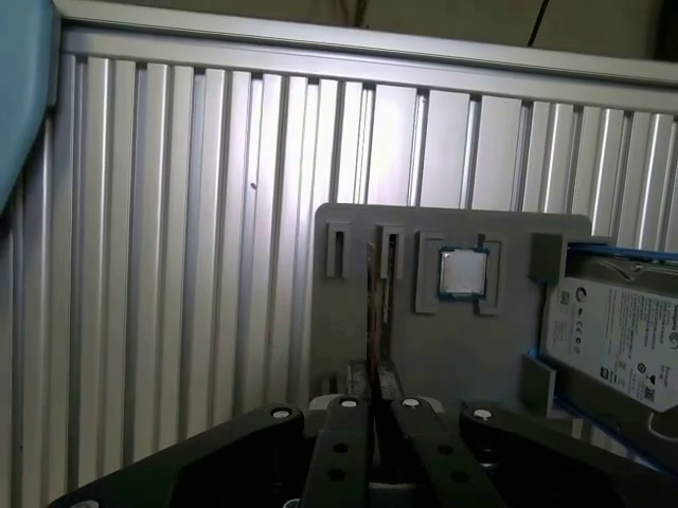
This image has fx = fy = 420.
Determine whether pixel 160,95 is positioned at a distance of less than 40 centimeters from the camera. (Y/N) Y
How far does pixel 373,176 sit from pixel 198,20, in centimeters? 15.9 centimeters
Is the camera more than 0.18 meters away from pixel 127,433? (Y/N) Y
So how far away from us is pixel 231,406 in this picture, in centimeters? 31.1 centimeters
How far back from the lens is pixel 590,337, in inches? 10.1 inches
